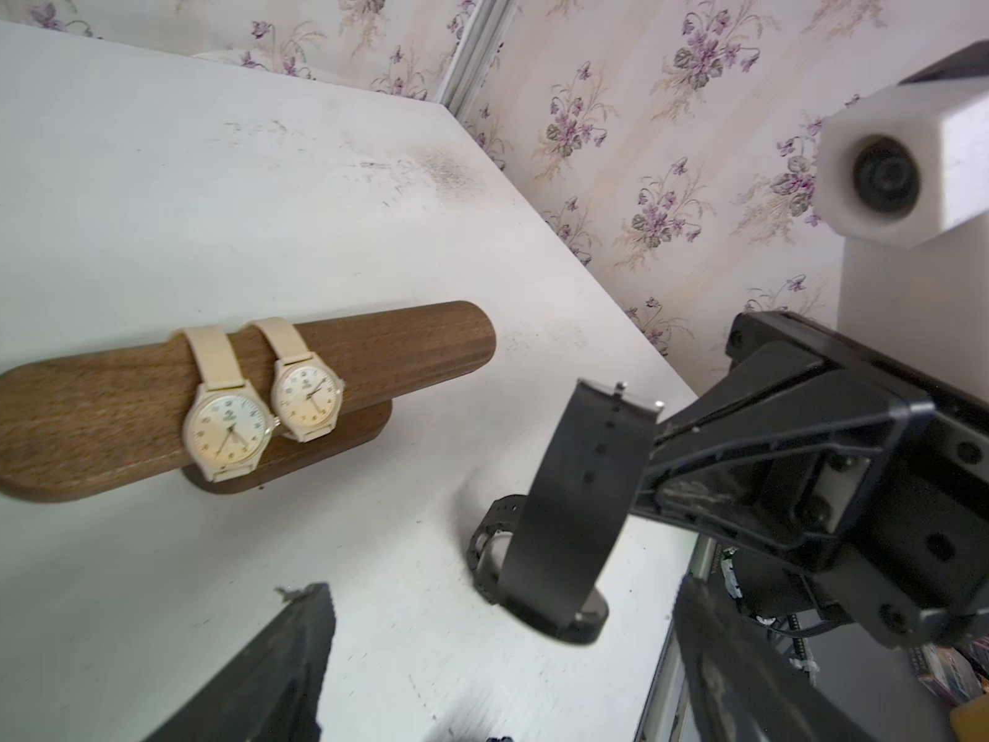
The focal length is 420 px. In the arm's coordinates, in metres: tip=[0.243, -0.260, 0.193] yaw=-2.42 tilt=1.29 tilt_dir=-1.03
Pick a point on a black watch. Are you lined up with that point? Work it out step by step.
Black watch: at (569, 501)
Where the gripper would land if it went straight down: (321, 707)
Gap right in the image ≈ 0.007 m
Gap up in the image ≈ 0.017 m
Image right, in the arm's axes = (cos(yaw), sin(yaw)) = (cos(-2.42), sin(-2.42)) = (-0.751, -0.661)
Image up, in the arm's axes = (-sin(yaw), cos(yaw)) = (0.661, -0.751)
Move = gap right × image right + gap up × image up = 0.007 × (-0.751, -0.661) + 0.017 × (0.661, -0.751) = (0.006, -0.017) m
New position = tip + move = (0.243, -0.260) + (0.006, -0.017) = (0.249, -0.277) m
Distance to move = √(0.006² + (-0.017)²) = 0.018 m
Lined up (within 0.02 m)? 0.018 < 0.02, so yes
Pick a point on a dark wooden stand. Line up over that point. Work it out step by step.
Dark wooden stand: at (83, 418)
Where the gripper would land if it went straight down: (321, 707)
Gap right in the image ≈ -0.125 m
Gap up in the image ≈ 0.064 m
Image right, in the arm's axes = (cos(yaw), sin(yaw)) = (cos(-2.42), sin(-2.42)) = (-0.751, -0.661)
Image up, in the arm's axes = (-sin(yaw), cos(yaw)) = (0.661, -0.751)
Move = gap right × image right + gap up × image up = -0.125 × (-0.751, -0.661) + 0.064 × (0.661, -0.751) = (0.136, 0.035) m
New position = tip + move = (0.243, -0.260) + (0.136, 0.035) = (0.379, -0.225) m
Distance to move = √(0.136² + 0.035²) = 0.140 m
Lined up to begin with (within 0.02 m)? 0.140 ≥ 0.02, so no
